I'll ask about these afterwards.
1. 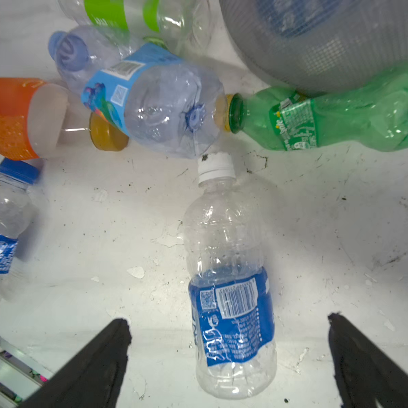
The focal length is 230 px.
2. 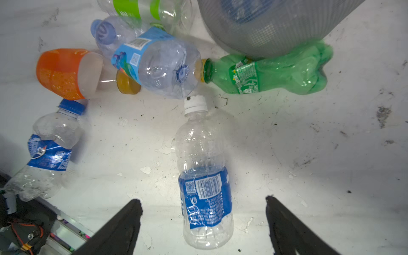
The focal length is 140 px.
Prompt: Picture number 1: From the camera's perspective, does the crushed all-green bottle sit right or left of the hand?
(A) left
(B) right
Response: B

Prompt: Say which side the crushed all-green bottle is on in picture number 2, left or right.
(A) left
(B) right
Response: B

